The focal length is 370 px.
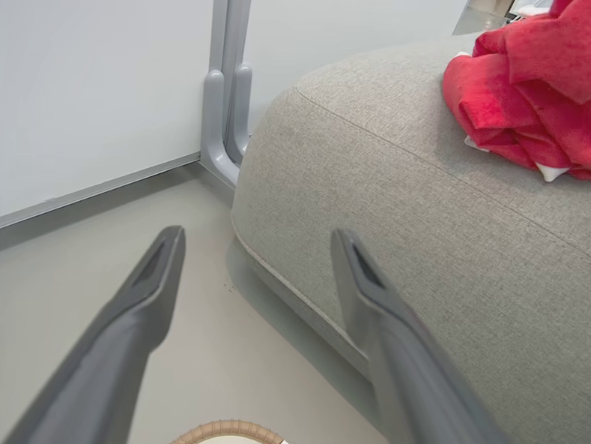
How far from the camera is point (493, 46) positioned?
340 mm

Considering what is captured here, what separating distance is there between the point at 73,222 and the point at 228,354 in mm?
389

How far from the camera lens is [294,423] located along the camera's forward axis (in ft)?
1.53

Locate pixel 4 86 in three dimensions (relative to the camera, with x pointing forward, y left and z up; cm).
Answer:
(42.6, 37.1, 17.6)

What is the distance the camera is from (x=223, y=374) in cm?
49.1

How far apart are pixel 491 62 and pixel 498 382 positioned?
0.901 ft

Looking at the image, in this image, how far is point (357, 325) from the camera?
0.10 metres

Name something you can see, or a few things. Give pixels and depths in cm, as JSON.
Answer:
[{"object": "clothing", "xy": [562, 73], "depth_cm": 27.7}, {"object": "seat", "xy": [479, 261], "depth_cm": 32.2}]

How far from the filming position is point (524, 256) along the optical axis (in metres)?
0.31

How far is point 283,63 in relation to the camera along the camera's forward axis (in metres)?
0.78

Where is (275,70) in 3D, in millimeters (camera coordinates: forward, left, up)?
(774, 43, 312)

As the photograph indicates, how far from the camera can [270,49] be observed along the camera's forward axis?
730 millimetres

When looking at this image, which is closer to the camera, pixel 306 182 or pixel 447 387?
pixel 447 387

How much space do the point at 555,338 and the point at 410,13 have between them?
0.94 meters

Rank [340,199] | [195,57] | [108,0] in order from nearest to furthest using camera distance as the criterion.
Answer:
[340,199] < [108,0] < [195,57]

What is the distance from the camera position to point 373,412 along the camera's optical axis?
50.6cm

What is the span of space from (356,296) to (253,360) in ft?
1.53

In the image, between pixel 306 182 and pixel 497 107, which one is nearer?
pixel 497 107
